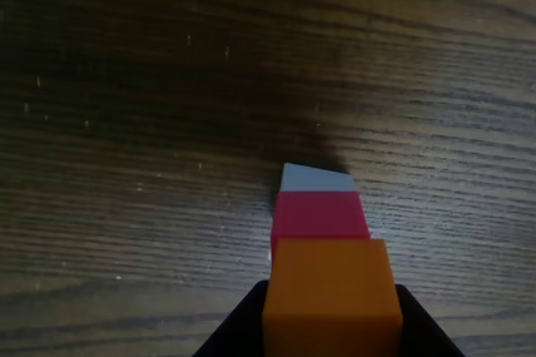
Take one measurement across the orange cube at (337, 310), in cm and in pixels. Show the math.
Physical size ≈ 2.6 cm
Edges: (263, 310), (400, 310)
Size in the image = 400 - 263 = 137 px
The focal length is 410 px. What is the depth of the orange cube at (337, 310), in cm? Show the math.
Distance = focal length × physical size / size in the image = 410 × 2.6 / 137 = 7.8 cm
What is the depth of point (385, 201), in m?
0.158
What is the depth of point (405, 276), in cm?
17.0
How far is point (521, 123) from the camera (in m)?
0.151
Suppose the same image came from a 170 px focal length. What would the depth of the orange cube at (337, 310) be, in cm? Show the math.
Distance = focal length × physical size / size in the image = 170 × 2.6 / 137 = 3.2 cm
